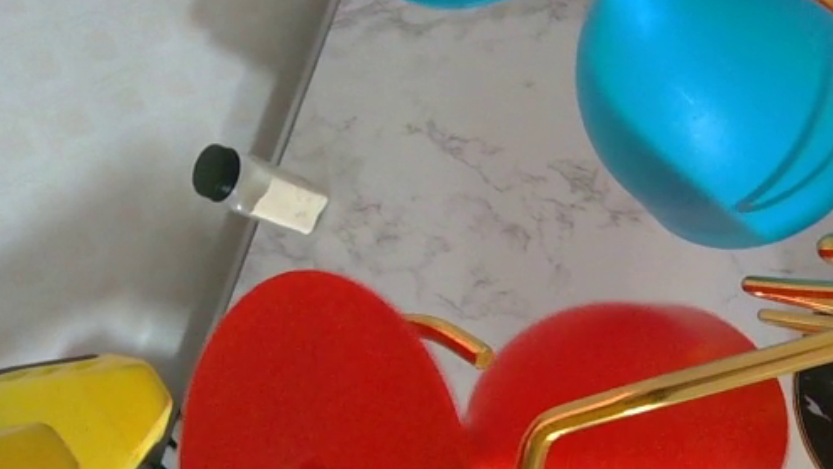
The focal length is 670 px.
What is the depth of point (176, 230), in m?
0.658
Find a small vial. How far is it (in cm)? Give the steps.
Pixel: (252, 188)
Edge pixels: (195, 162), (317, 216)
Apparent span = sqrt((317 - 195)^2 + (216 - 162)^2) = 133 px
Actual span ≈ 10.8 cm
Depth = focal length * actual span / apparent span = 670 * 10.8 / 133 = 54.4 cm
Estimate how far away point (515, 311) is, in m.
0.452
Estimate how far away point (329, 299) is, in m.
0.111
